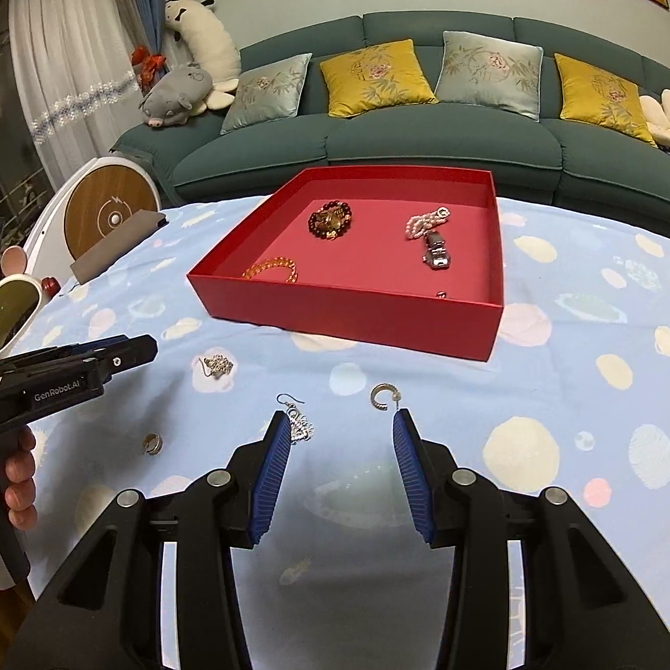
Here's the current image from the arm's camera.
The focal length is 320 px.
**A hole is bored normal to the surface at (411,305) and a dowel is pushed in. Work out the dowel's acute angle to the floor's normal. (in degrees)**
88

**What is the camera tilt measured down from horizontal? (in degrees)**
47

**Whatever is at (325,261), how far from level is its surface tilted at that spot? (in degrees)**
1

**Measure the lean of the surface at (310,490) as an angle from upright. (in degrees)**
90

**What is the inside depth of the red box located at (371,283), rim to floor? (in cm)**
4.8

